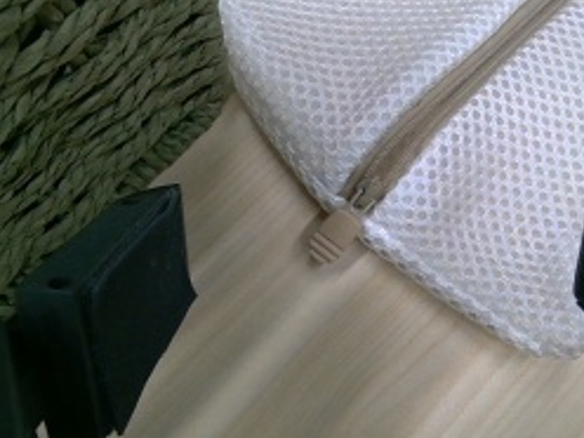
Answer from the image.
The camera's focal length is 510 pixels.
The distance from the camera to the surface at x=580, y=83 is sixteen centimetres.
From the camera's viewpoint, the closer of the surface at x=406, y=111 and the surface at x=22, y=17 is the surface at x=22, y=17.
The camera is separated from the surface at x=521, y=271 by fifteen centimetres.
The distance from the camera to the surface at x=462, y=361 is fifteen centimetres.
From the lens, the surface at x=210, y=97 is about fifteen centimetres away.
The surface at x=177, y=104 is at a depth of fourteen centimetres.
